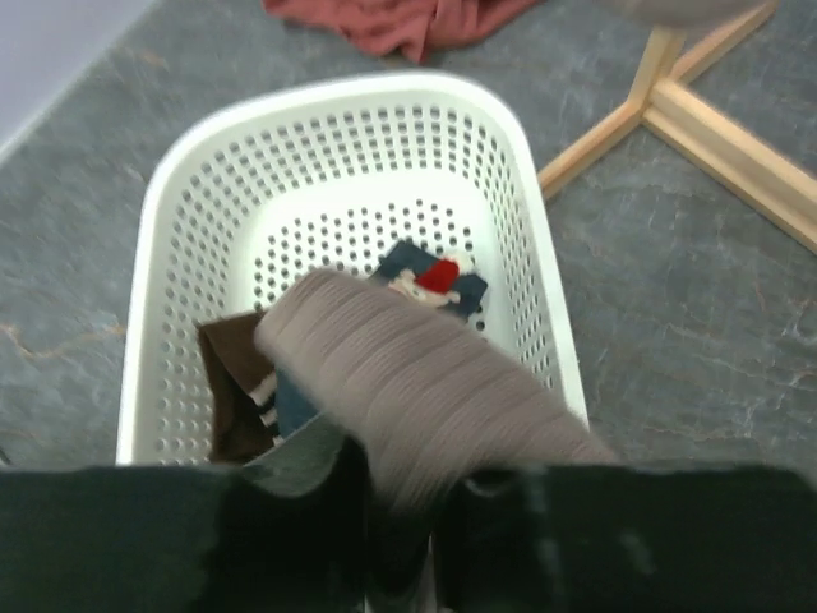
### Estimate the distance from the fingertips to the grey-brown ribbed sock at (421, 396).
Approx. 6.2 cm

